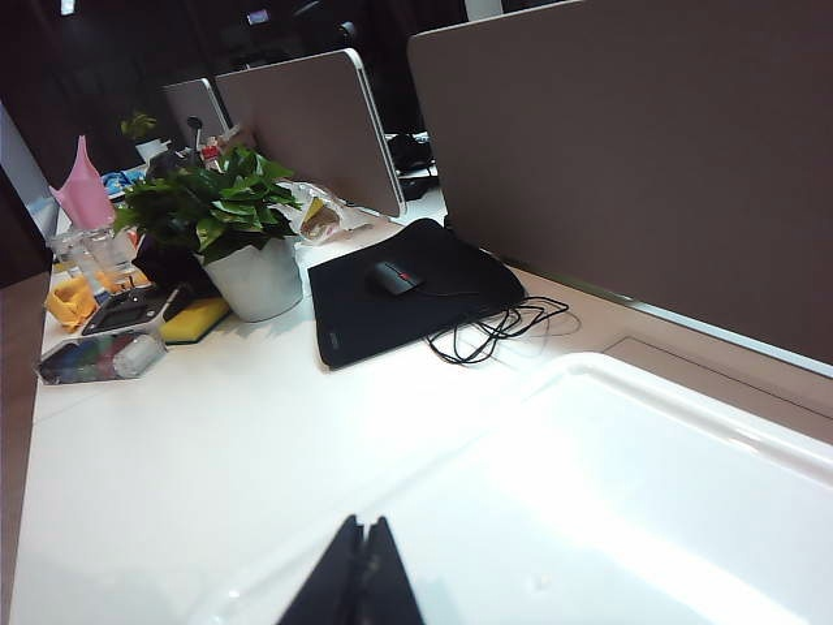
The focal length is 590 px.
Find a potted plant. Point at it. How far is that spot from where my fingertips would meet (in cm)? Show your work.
Where the fingertips would meet: at (368, 541), depth ≈ 9.6 cm
Potted plant: at (224, 215), depth ≈ 81.6 cm
Ahead = object depth - fingertip depth = 81.6 - 9.6 = 72.0 cm
Right of the fingertips ≈ -26.5 cm
Down from the fingertips ≈ -16.8 cm
Straight-line distance = sqrt(ahead^2 + right^2 + down^2) = sqrt(72.0^2 + (-26.5)^2 + (-16.8)^2) = 78.5 cm
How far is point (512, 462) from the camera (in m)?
0.505
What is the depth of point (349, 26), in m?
1.249
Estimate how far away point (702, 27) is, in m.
0.468
